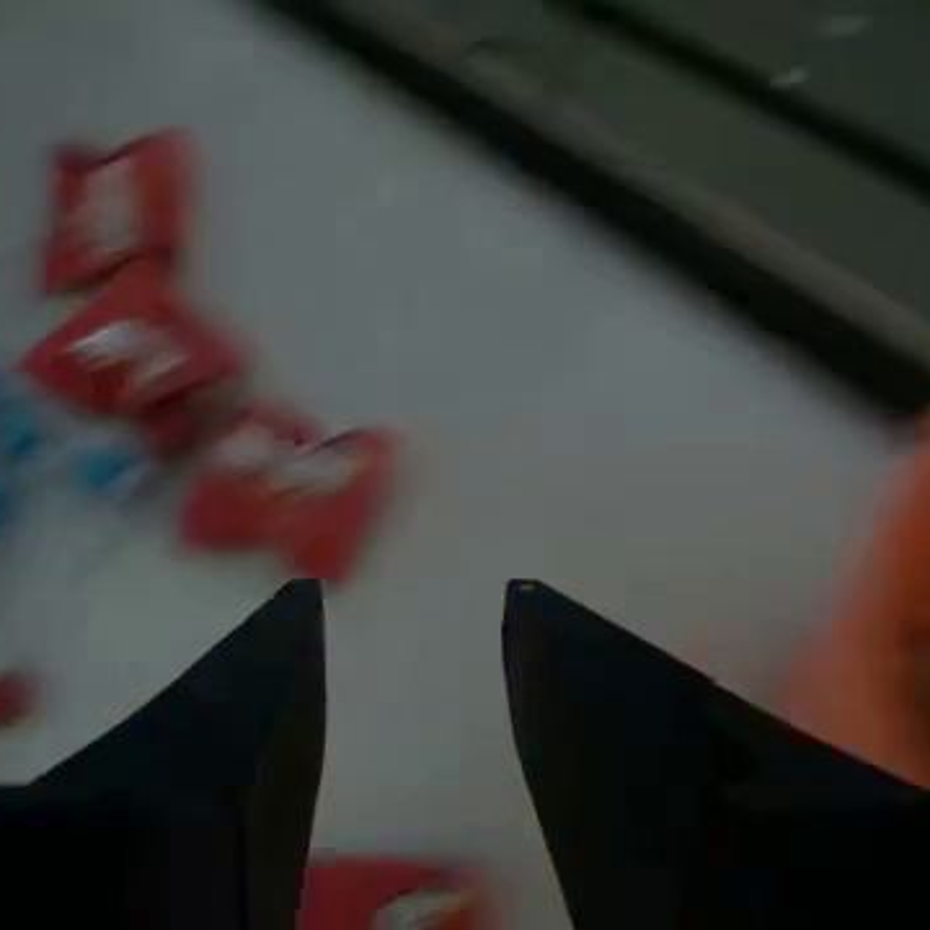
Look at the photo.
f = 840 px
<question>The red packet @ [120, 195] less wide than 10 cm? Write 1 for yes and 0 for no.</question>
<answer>1</answer>
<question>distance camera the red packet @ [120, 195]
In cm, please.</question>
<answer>39.0</answer>
